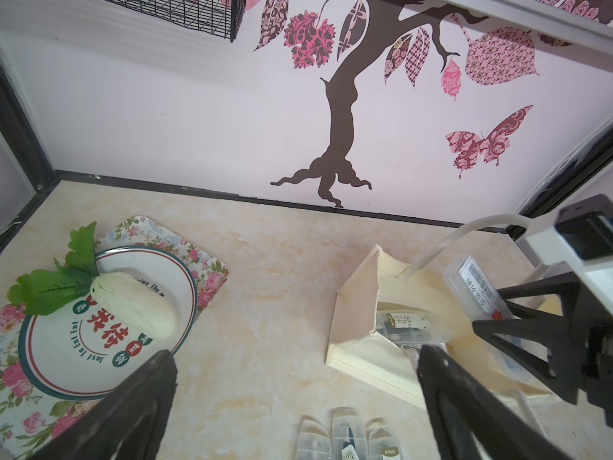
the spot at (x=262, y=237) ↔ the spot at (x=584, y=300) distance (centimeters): 43.2
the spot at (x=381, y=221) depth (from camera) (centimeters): 65.0
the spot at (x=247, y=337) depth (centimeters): 38.8
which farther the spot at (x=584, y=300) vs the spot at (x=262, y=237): spot at (x=262, y=237)
